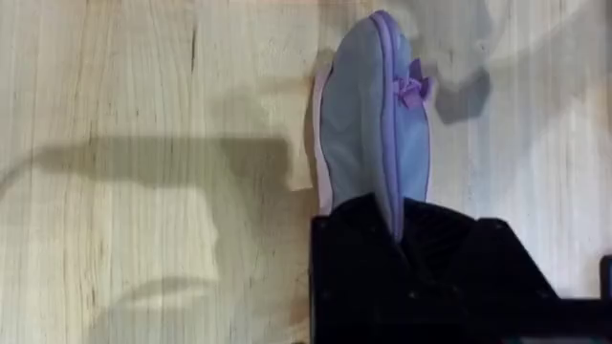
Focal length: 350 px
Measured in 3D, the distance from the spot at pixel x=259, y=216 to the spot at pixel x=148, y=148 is 8.8 centimetres.
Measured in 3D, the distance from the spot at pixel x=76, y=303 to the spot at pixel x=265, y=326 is 12.1 centimetres.
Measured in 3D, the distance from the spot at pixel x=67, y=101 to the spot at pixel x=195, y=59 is 8.4 centimetres.
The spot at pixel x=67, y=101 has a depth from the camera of 22.0 centimetres.
